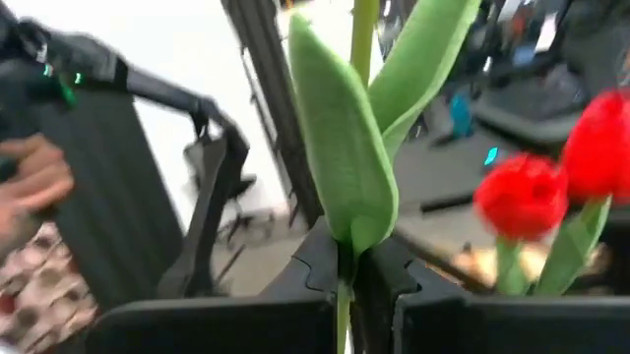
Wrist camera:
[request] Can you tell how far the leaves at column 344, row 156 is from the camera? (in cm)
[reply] 7.6 cm
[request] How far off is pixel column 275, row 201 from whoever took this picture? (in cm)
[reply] 363.6 cm
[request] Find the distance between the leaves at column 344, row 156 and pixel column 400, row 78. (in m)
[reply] 0.027 m
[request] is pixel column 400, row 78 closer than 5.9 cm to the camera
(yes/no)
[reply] no
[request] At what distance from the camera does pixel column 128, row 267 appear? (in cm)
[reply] 210.1 cm
